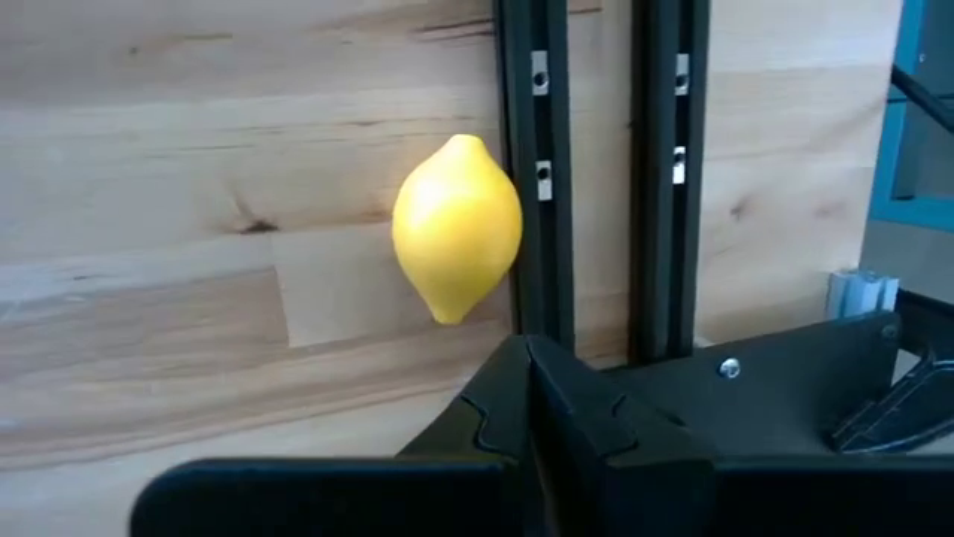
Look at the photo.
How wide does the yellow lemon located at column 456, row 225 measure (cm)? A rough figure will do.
5 cm

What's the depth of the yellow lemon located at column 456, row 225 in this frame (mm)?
152 mm

